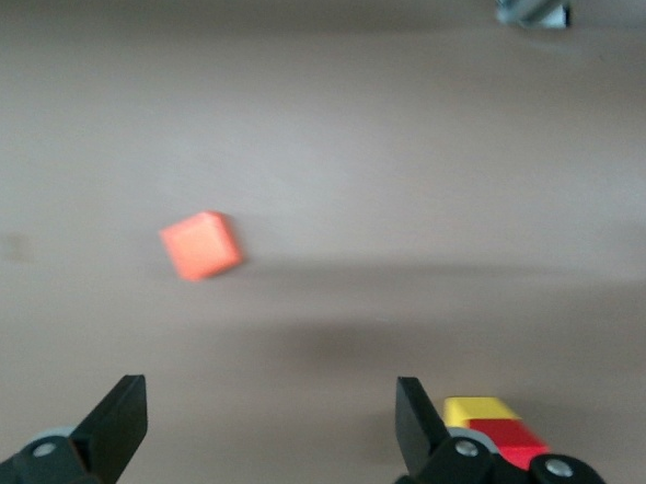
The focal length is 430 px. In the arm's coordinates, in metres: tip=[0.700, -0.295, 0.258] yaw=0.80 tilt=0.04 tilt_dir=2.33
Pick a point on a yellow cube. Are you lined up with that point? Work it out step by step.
Yellow cube: at (462, 410)
Spot straight below the gripper: (289, 274)
Gap right in the picture ≈ 0.169 m
Gap up in the picture ≈ -0.134 m
Picture right, in the arm's axes = (cos(yaw), sin(yaw)) = (cos(0.80), sin(0.80)) = (0.697, 0.717)
Picture up, in the arm's axes = (-sin(yaw), cos(yaw)) = (-0.717, 0.697)
Move = gap right × picture right + gap up × picture up = 0.169 × (0.697, 0.717) + (-0.134) × (-0.717, 0.697) = (0.214, 0.028) m
Target = tip + move = (0.700, -0.295) + (0.214, 0.028) = (0.914, -0.267) m
Distance to move = √(0.214² + 0.028²) = 0.216 m
Lined up (within 0.02 m)? 0.216 ≥ 0.02, so no
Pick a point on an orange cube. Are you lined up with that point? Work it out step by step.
Orange cube: at (202, 245)
Spot straight below the gripper: (289, 274)
Gap right in the picture ≈ -0.077 m
Gap up in the picture ≈ 0.035 m
Picture right, in the arm's axes = (cos(yaw), sin(yaw)) = (cos(0.80), sin(0.80)) = (0.697, 0.717)
Picture up, in the arm's axes = (-sin(yaw), cos(yaw)) = (-0.717, 0.697)
Move = gap right × picture right + gap up × picture up = -0.077 × (0.697, 0.717) + 0.035 × (-0.717, 0.697) = (-0.079, -0.031) m
Target = tip + move = (0.700, -0.295) + (-0.079, -0.031) = (0.621, -0.326) m
Distance to move = √((-0.079)² + (-0.031)²) = 0.085 m
Lined up (within 0.02 m)? 0.085 ≥ 0.02, so no
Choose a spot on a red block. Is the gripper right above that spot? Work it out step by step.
Red block: at (518, 445)
Spot straight below the gripper: (289, 274)
Gap right in the picture ≈ 0.189 m
Gap up in the picture ≈ -0.131 m
Picture right, in the arm's axes = (cos(yaw), sin(yaw)) = (cos(0.80), sin(0.80)) = (0.697, 0.717)
Picture up, in the arm's axes = (-sin(yaw), cos(yaw)) = (-0.717, 0.697)
Move = gap right × picture right + gap up × picture up = 0.189 × (0.697, 0.717) + (-0.131) × (-0.717, 0.697) = (0.226, 0.044) m
Target = tip + move = (0.700, -0.295) + (0.226, 0.044) = (0.926, -0.251) m
Distance to move = √(0.226² + 0.044²) = 0.230 m
Lined up (within 0.02 m)? 0.230 ≥ 0.02, so no
